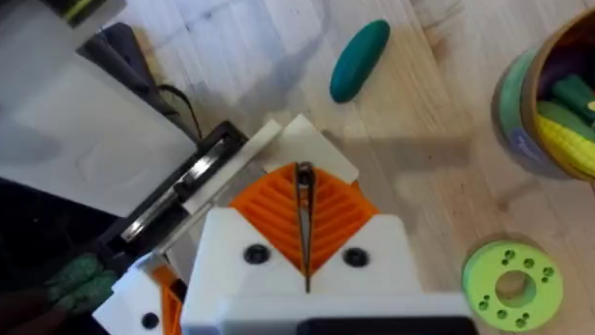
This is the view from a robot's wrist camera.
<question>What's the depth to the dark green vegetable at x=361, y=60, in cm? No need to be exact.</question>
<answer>34 centimetres</answer>
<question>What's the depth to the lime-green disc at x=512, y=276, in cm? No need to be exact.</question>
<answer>36 centimetres</answer>
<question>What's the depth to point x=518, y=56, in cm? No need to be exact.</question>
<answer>34 centimetres</answer>
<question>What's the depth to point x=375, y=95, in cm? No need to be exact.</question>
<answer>37 centimetres</answer>
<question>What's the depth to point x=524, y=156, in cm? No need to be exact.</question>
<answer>35 centimetres</answer>
